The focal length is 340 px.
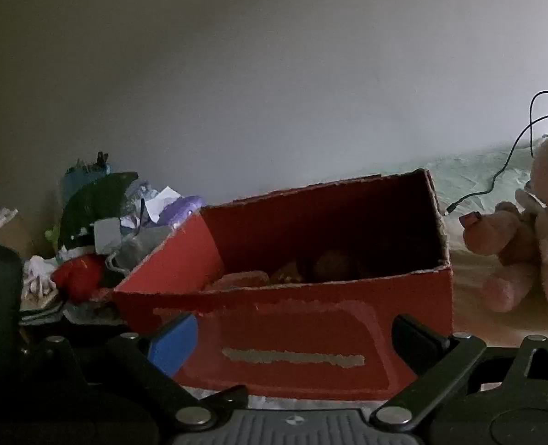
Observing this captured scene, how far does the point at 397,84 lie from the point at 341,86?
12.3 cm

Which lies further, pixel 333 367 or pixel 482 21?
pixel 482 21

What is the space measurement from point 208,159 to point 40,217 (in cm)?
93.6

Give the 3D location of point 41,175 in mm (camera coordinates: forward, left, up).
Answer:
(1140, 938, 194)

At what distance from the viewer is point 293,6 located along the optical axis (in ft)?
2.125

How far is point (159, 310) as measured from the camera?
0.879ft

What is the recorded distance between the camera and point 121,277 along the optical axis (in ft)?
2.097

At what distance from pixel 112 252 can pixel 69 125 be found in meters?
0.620

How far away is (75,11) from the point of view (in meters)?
0.784

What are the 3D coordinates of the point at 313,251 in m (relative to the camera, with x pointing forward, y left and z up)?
(0.415, -0.047, -0.035)

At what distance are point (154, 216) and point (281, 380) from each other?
0.583m

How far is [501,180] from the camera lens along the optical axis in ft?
1.720

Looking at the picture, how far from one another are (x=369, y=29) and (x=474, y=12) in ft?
0.784

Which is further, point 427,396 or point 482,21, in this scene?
point 482,21

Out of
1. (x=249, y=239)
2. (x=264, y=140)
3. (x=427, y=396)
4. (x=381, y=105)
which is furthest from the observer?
(x=264, y=140)

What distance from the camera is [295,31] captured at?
0.675m

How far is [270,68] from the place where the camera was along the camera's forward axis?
0.730m

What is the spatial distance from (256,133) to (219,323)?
2.083 ft

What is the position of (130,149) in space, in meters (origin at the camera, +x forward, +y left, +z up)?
(0.947, 0.430, 0.219)

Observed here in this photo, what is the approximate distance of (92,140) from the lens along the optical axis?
0.976m

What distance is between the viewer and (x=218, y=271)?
1.514ft

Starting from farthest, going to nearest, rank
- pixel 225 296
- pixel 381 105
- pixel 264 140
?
pixel 264 140 > pixel 381 105 > pixel 225 296
